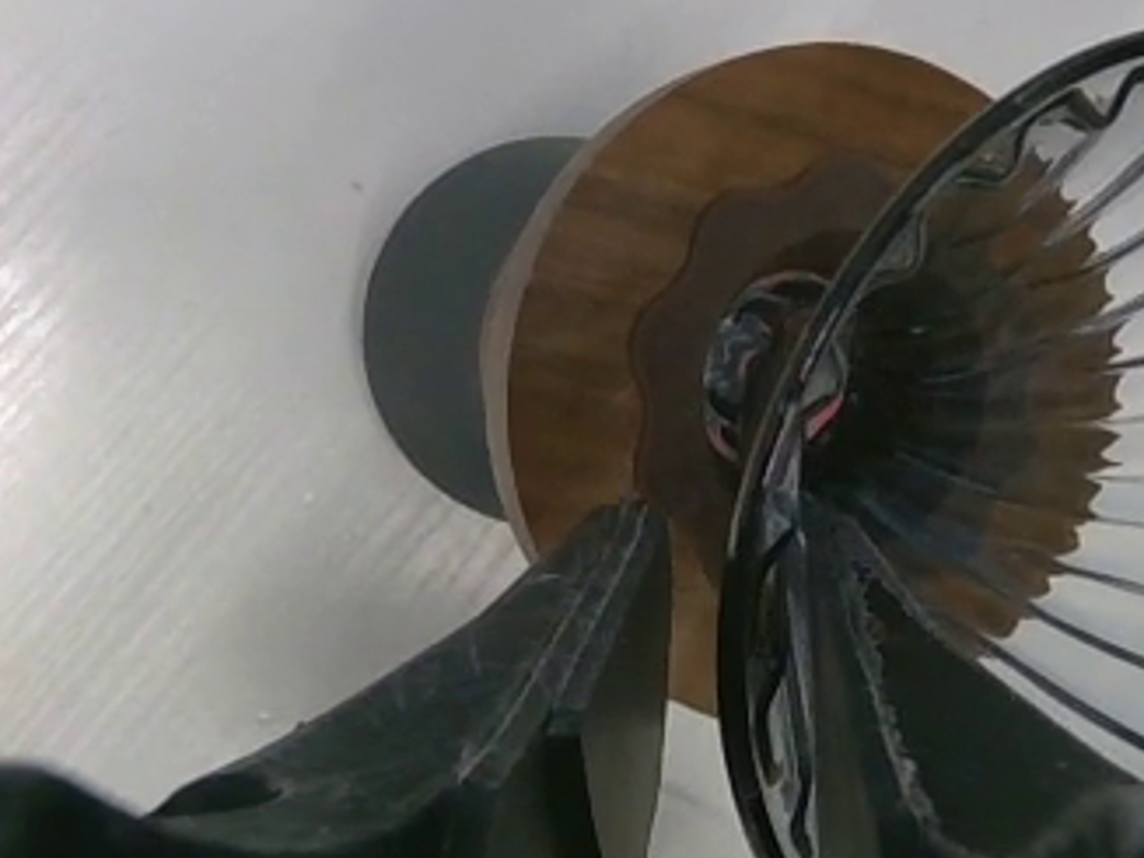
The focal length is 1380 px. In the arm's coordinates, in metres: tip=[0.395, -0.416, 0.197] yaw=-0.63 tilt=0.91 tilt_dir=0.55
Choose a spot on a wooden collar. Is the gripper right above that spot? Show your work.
Wooden collar: pixel (638, 222)
Where the gripper would land: (732, 526)
Error right in the image ≈ 0.002 m
Error up in the image ≈ 0.035 m
Image right, in the arm's axes = (cos(yaw), sin(yaw)) = (cos(-0.63), sin(-0.63)) = (0.808, -0.589)
Image up, in the arm's axes = (-sin(yaw), cos(yaw)) = (0.589, 0.808)
Move = error right × image right + error up × image up = 0.002 × (0.808, -0.589) + 0.035 × (0.589, 0.808) = (0.022, 0.027) m
Target = tip + move = (0.395, -0.416) + (0.022, 0.027) = (0.417, -0.389) m
Length of the move = √(0.022² + 0.027²) = 0.035 m
Lined up (within 0.02 m)? 0.035 ≥ 0.02, so no
